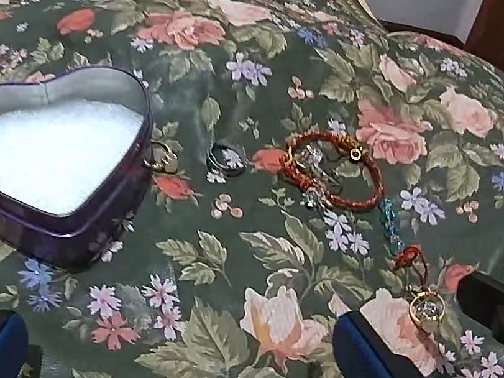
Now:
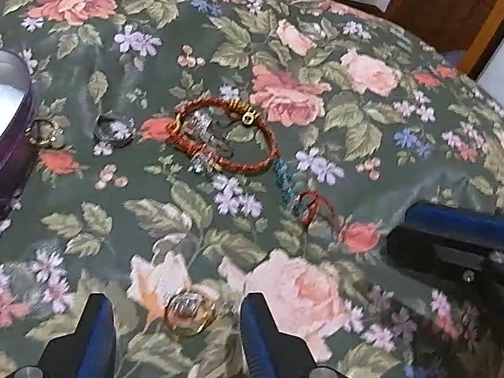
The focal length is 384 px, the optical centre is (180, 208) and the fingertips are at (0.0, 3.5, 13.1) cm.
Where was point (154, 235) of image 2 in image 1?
[268, 268]
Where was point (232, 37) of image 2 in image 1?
[338, 70]
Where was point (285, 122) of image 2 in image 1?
[390, 159]
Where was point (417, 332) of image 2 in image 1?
[503, 376]
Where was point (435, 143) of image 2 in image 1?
out of view
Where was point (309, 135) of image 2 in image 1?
[412, 174]
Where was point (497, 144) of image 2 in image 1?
out of view
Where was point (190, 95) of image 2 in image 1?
[300, 127]
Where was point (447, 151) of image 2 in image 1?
out of view
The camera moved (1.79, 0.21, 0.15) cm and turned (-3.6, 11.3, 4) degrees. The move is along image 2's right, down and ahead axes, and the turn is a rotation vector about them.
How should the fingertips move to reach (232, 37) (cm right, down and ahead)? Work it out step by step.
Same point in image 1: (338, 70)
Lens distortion: too large to triangulate
Estimated depth ~ 24.7 cm
Right of the camera ~ 3.7 cm
Down from the camera ~ -11.9 cm
From the fingertips = (right, down, depth) - fingertips = (3.7, -11.9, 24.7) - (0.0, 3.5, 13.1) = (3.7, -15.4, 11.6) cm
Between the fingers? no
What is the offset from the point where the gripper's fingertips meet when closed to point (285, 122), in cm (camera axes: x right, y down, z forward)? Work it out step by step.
Same point in image 1: (390, 159)
Lens distortion: too large to triangulate
Estimated depth ~ 22.8 cm
Right of the camera ~ 6.6 cm
Down from the camera ~ -5.4 cm
From the fingertips = (right, down, depth) - fingertips = (6.6, -5.4, 22.8) - (0.0, 3.5, 13.1) = (6.6, -8.9, 9.7) cm
Between the fingers? no
